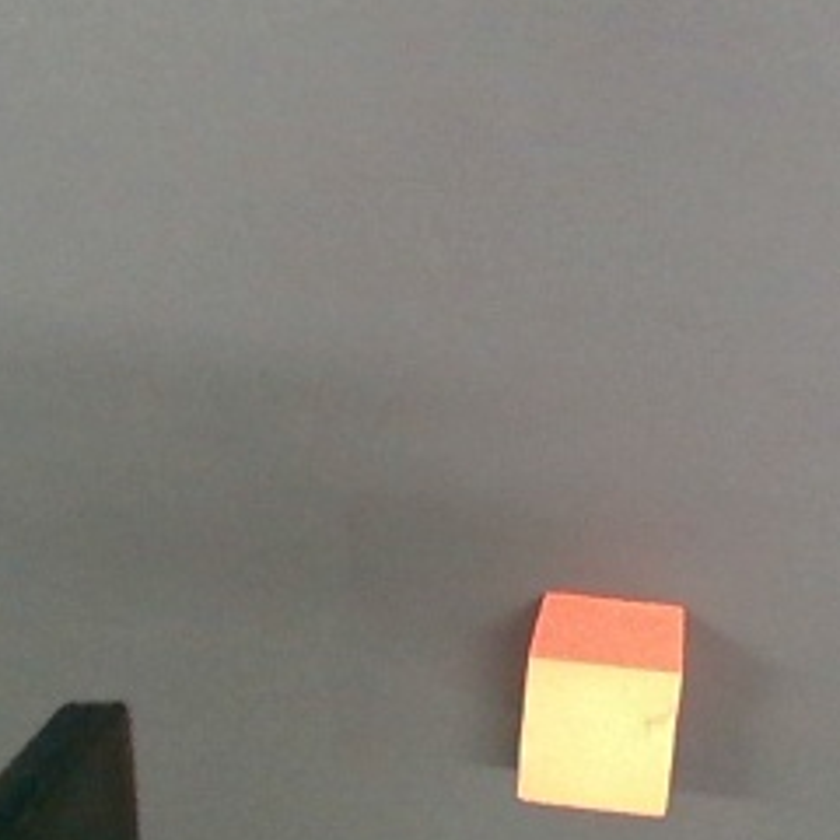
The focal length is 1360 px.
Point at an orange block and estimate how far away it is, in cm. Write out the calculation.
Pixel: (603, 684)
Opposite edges: (591, 806), (612, 601)
Apparent span = sqrt((612 - 591)^2 + (806 - 601)^2) = 206 px
True span: about 8.1 cm
Depth = focal length * true span / apparent span = 1360 * 8.1 / 206 = 53.5 cm
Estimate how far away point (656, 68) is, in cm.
53.7
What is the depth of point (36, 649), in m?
0.603
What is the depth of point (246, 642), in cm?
59.5
